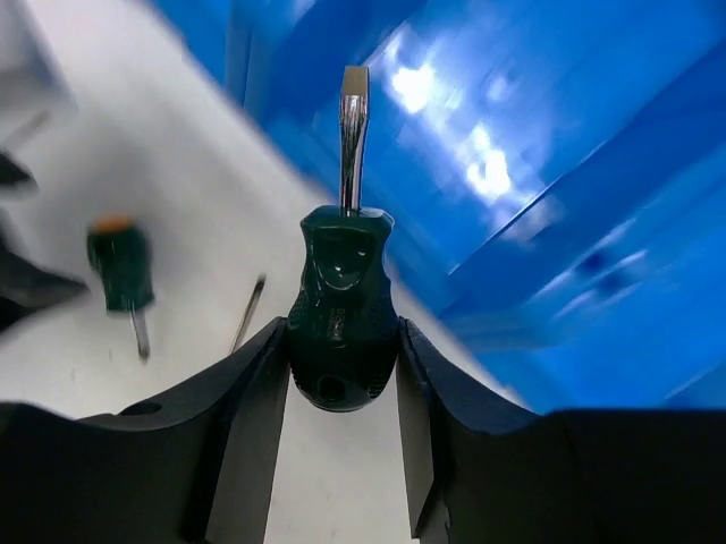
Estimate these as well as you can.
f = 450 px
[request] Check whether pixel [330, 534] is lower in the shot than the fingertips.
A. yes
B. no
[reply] A. yes
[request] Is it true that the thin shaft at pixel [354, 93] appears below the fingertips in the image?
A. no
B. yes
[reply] A. no
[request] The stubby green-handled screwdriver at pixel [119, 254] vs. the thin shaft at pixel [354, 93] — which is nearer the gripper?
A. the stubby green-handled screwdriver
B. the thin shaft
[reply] B. the thin shaft
